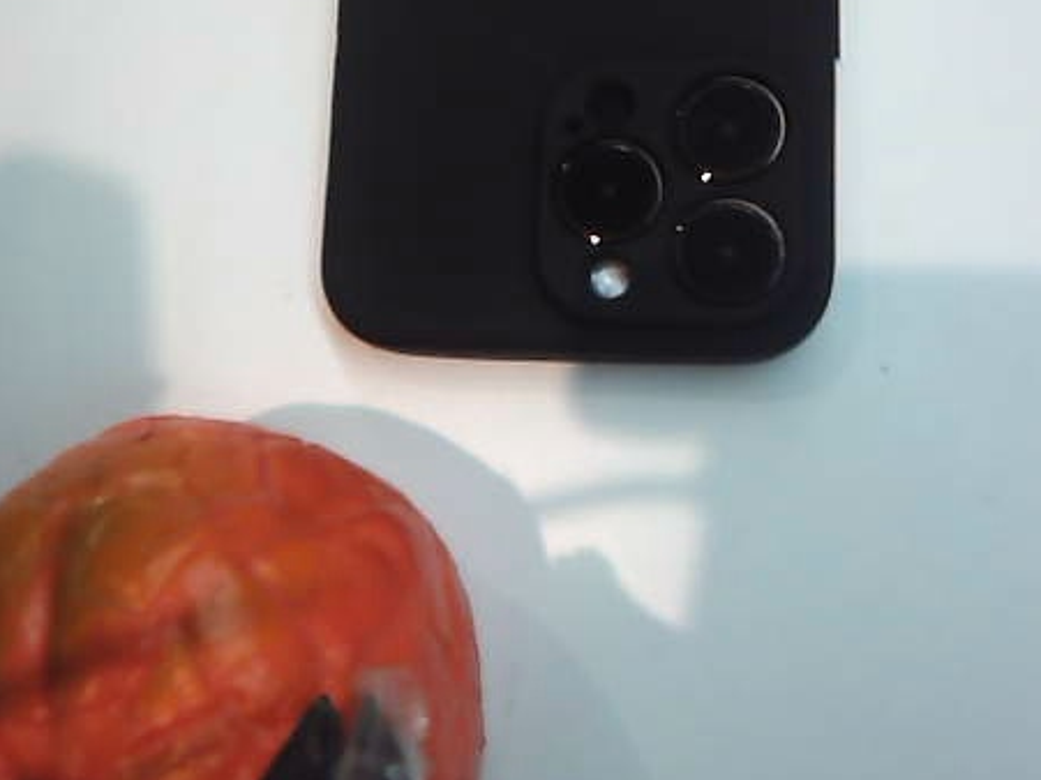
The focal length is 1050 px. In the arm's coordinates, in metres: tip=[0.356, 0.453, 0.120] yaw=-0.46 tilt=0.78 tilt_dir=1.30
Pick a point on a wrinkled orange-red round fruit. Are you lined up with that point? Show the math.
Wrinkled orange-red round fruit: at (109, 658)
Spot straight below the gripper: (406, 683)
Error right in the picture ≈ -0.026 m
Error up in the picture ≈ 0.004 m
Picture right, in the arm's axes = (cos(yaw), sin(yaw)) = (cos(-0.46), sin(-0.46)) = (0.896, -0.444)
Picture up, in the arm's axes = (-sin(yaw), cos(yaw)) = (0.444, 0.896)
Move = error right × picture right + error up × picture up = -0.026 × (0.896, -0.444) + 0.004 × (0.444, 0.896) = (-0.022, 0.015) m
Target = tip + move = (0.356, 0.453) + (-0.022, 0.015) = (0.334, 0.468) m
Distance to move = √((-0.022)² + 0.015²) = 0.027 m
Lined up (within 0.02 m)? 0.027 ≥ 0.02, so no
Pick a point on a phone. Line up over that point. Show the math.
Phone: at (587, 63)
Spot straight below the gripper: (406, 683)
Error right in the picture ≈ 0.018 m
Error up in the picture ≈ 0.089 m
Picture right, in the arm's axes = (cos(yaw), sin(yaw)) = (cos(-0.46), sin(-0.46)) = (0.896, -0.444)
Picture up, in the arm's axes = (-sin(yaw), cos(yaw)) = (0.444, 0.896)
Move = error right × picture right + error up × picture up = 0.018 × (0.896, -0.444) + 0.089 × (0.444, 0.896) = (0.056, 0.072) m
Target = tip + move = (0.356, 0.453) + (0.056, 0.072) = (0.412, 0.525) m
Distance to move = √(0.056² + 0.072²) = 0.091 m
Already lined up (within 0.02 m)? 0.091 ≥ 0.02, so no
